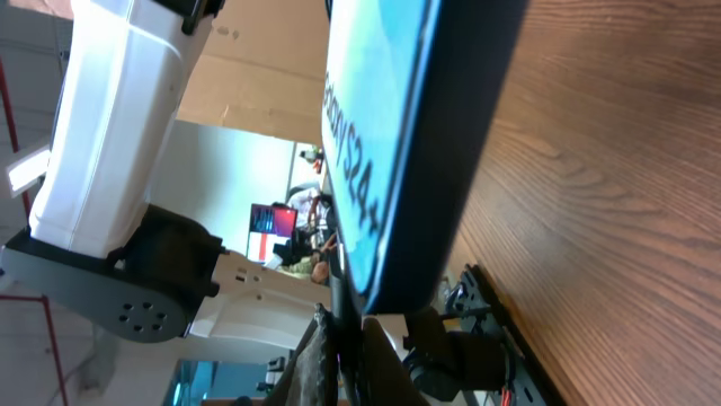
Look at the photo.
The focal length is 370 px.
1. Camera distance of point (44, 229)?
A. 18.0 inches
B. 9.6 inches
B
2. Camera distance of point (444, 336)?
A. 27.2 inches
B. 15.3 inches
B
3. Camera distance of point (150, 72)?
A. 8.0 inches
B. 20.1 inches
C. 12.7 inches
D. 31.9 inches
A
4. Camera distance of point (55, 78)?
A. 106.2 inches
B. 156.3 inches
A
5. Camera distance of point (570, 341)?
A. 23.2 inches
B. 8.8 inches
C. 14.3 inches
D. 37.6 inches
C
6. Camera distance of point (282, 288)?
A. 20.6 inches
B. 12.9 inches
B
